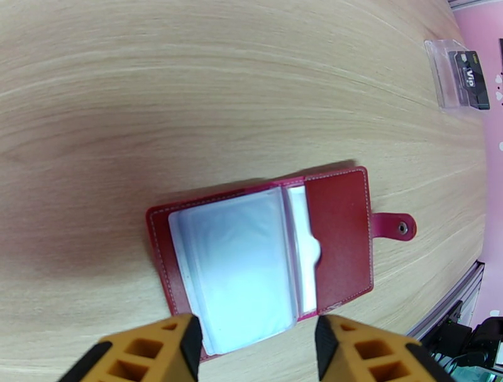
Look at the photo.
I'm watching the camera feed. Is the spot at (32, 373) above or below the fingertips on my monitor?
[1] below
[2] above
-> 1
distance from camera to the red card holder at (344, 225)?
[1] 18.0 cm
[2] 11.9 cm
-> 1
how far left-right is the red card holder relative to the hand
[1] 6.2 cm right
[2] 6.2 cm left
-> 1
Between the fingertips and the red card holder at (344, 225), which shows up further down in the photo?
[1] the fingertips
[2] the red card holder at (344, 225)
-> 1
